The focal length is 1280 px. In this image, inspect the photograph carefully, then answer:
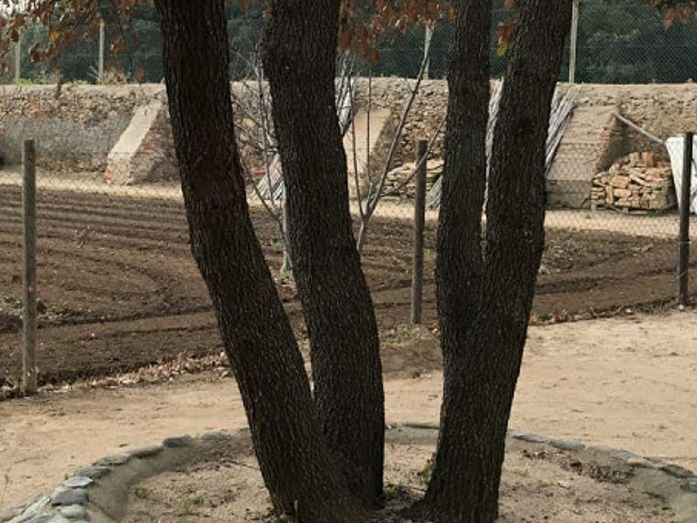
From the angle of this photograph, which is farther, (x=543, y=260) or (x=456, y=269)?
(x=543, y=260)

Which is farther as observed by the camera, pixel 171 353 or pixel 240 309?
pixel 171 353

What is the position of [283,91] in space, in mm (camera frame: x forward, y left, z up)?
(4635, 235, 617)

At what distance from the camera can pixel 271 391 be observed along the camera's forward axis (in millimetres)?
4521

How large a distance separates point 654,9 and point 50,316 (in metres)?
15.9

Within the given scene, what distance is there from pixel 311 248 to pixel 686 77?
21.5 meters

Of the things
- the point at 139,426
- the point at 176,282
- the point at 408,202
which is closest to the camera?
the point at 139,426

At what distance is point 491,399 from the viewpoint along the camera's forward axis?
483 centimetres

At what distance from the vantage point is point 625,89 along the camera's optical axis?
2125 cm

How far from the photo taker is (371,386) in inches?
195

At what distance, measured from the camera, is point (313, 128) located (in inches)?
185

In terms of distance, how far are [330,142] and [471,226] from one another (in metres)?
0.74

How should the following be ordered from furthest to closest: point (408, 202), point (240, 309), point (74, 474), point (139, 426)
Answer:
1. point (408, 202)
2. point (139, 426)
3. point (74, 474)
4. point (240, 309)

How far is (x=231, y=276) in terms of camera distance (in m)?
4.40

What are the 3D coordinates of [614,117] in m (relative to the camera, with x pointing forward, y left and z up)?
(20.75, -4.29, 2.32)

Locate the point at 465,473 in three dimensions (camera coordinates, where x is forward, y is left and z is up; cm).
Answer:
(480, -43, -78)

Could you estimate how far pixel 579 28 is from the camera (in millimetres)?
25134

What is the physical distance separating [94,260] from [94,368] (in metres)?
5.35

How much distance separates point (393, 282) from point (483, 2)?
7.86 metres

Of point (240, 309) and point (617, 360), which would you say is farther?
point (617, 360)

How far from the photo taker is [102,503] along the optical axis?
16.2 ft

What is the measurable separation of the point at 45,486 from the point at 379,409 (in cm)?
171

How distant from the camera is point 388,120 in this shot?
22468 mm
